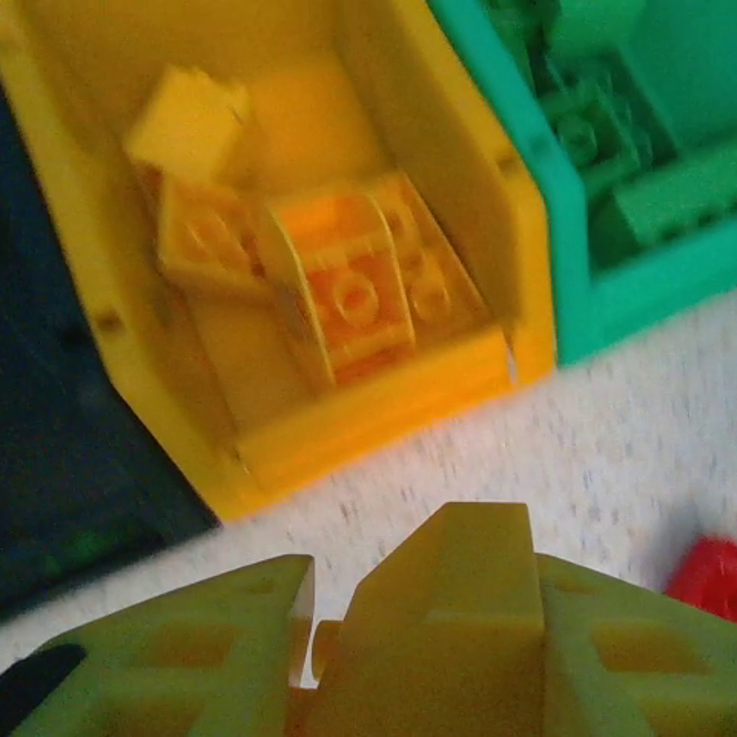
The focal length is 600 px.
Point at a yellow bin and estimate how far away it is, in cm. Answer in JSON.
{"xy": [361, 88], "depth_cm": 23.6}
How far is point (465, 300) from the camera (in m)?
0.212
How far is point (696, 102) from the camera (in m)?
0.233
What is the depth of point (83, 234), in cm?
15.4
